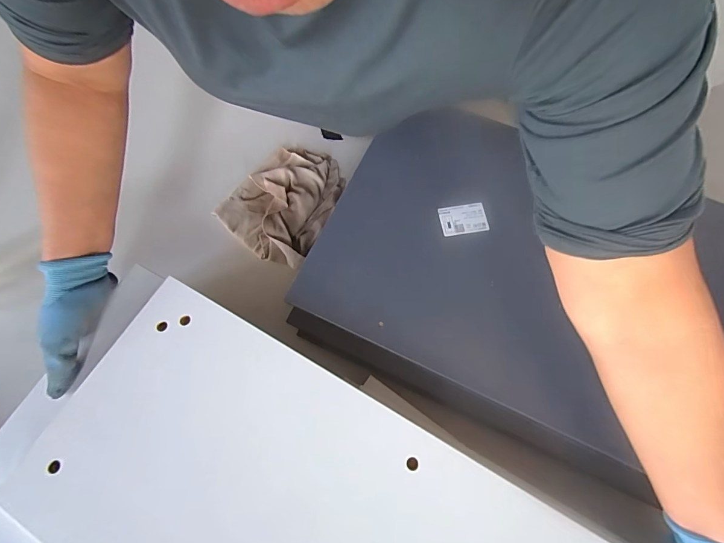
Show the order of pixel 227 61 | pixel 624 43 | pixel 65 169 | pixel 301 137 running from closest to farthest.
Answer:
pixel 624 43 < pixel 227 61 < pixel 65 169 < pixel 301 137

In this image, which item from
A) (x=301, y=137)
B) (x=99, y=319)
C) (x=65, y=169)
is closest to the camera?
(x=65, y=169)

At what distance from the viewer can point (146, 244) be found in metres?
0.54

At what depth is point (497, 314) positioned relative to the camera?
43.3cm

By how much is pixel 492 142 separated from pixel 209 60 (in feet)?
1.09

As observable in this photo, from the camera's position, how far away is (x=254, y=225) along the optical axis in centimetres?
54.6

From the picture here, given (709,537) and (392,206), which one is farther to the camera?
(392,206)

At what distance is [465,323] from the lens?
17.19 inches

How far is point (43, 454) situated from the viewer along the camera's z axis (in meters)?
0.36

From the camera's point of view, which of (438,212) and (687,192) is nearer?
(687,192)

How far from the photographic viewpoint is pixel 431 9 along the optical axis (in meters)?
0.19

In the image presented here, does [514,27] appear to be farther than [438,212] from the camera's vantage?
No

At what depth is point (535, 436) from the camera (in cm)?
40.9

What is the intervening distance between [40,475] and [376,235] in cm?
41.4

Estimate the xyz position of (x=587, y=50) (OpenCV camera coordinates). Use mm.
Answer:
(102, -100, 162)

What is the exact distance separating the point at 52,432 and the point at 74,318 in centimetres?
11.2

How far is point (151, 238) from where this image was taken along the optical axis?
1.811ft

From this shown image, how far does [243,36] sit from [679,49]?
0.26 metres

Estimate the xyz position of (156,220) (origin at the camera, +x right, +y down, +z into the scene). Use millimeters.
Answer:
(-319, -80, 570)

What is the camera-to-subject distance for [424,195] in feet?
1.54

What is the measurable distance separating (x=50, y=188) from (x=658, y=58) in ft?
1.63

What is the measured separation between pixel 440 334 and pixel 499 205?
18.0 centimetres

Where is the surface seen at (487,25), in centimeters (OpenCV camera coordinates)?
(6.2, -12.1, 17.7)
